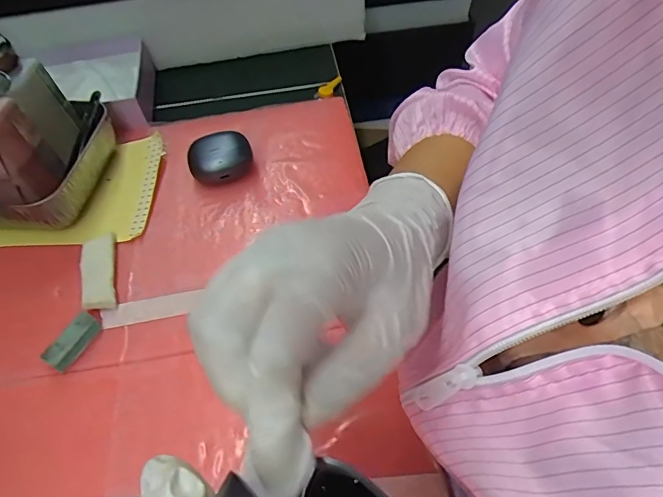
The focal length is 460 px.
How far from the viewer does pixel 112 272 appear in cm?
36.3

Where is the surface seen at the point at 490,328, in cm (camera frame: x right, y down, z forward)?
(6.4, 3.3, 18.7)

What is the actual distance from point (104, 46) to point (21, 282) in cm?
28.1

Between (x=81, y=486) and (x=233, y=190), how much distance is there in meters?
0.248

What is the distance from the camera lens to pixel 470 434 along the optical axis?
0.614ft

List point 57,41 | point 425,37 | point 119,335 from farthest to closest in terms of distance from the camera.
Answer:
1. point 425,37
2. point 57,41
3. point 119,335

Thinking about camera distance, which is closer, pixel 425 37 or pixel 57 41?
pixel 57 41

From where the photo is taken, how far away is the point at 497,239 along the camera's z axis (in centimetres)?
19.8

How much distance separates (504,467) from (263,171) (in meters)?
0.327

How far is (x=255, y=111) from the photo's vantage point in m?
0.479

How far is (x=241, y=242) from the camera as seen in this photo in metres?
0.382

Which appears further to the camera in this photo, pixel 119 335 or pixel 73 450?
pixel 119 335

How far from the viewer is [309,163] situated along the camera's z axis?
17.07 inches

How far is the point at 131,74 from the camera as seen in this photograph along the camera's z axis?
20.35 inches

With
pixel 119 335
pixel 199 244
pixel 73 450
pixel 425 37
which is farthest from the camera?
pixel 425 37

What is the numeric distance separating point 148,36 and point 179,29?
34 mm

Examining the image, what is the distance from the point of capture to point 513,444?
6.89 inches

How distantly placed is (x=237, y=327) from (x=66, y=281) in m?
0.271

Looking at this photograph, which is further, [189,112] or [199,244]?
[189,112]

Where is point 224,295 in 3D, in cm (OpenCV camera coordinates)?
(-3.9, 1.7, 16.9)

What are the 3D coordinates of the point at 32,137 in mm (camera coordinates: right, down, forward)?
(-233, -87, 361)

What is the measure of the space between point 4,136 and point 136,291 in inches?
5.70

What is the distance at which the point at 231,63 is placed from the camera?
55.7 centimetres
